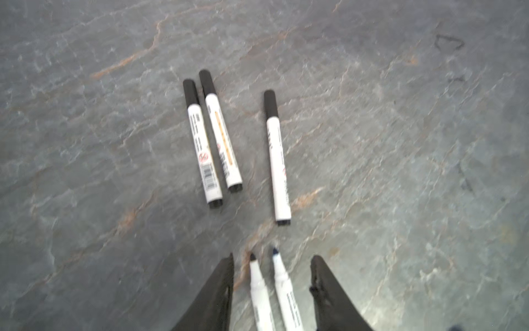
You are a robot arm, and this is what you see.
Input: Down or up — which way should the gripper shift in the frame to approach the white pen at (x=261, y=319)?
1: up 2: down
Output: 2
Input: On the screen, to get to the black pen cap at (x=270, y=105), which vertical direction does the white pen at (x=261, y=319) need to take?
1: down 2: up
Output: 2
